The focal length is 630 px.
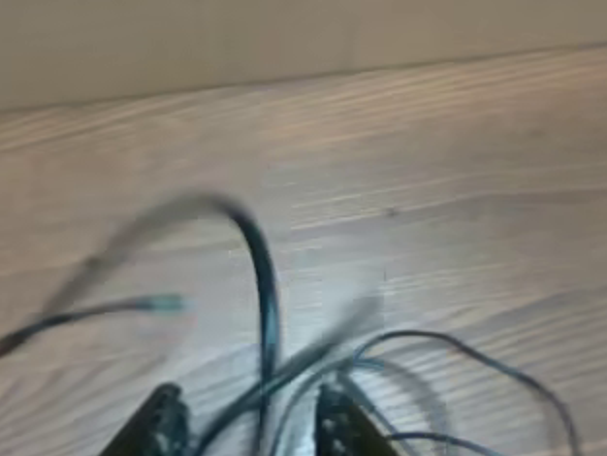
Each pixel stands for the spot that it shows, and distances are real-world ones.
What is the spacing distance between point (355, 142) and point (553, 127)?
201 millimetres

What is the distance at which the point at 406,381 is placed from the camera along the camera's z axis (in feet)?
1.70

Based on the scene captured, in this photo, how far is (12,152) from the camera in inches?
22.30

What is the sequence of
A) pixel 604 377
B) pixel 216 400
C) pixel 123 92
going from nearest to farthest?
pixel 216 400 < pixel 604 377 < pixel 123 92

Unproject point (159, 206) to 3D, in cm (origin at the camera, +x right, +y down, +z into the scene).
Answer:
(-12.9, -1.9, 55.9)

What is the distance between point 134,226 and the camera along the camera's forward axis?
0.55 m

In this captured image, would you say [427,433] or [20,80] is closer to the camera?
[427,433]

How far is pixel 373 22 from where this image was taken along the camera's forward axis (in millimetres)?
588

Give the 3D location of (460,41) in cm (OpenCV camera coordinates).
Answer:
(15.7, -18.8, 63.8)

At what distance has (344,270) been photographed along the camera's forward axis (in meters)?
0.55

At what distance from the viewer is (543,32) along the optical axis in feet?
2.14

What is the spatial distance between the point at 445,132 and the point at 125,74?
313 mm

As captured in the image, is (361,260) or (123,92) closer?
(361,260)

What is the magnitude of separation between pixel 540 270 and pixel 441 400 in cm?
15.1

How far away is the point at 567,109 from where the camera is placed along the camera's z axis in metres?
0.65

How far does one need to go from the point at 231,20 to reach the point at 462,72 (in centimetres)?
25.2

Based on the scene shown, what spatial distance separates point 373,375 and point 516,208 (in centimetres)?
21.0

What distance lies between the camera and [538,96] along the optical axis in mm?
651

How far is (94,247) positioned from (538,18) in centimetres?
48.1

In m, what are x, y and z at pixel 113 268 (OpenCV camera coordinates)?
(-0.163, 0.035, 0.532)

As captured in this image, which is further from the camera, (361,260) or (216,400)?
(361,260)

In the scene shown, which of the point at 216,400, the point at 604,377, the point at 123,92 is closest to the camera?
the point at 216,400

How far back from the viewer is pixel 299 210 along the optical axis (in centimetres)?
57.1
